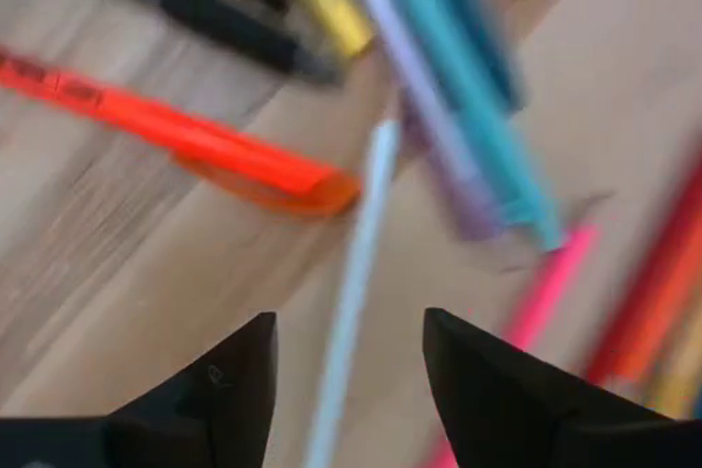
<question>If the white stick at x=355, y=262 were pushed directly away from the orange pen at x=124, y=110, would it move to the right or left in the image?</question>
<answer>right</answer>
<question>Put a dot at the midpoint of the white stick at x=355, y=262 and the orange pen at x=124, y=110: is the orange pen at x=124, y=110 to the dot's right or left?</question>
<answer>left</answer>
